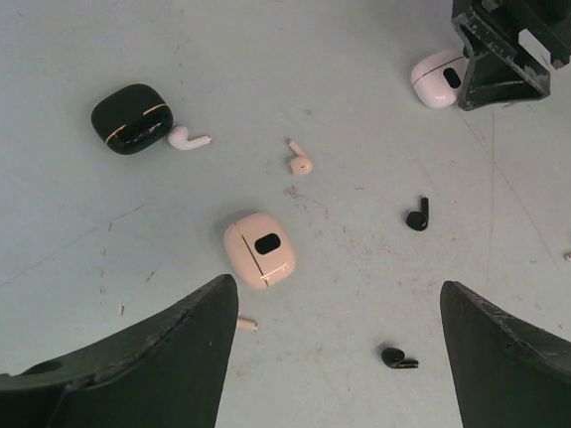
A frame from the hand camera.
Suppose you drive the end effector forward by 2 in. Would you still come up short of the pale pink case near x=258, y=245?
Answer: Yes.
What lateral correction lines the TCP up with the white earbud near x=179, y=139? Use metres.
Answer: Left: 0.122 m.
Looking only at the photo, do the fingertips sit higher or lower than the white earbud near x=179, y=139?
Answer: Lower.
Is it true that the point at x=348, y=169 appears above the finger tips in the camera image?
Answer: Yes.
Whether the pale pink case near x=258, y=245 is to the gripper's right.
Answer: No.
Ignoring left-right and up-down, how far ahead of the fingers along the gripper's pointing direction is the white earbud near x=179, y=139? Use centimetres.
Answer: About 18.7 cm.
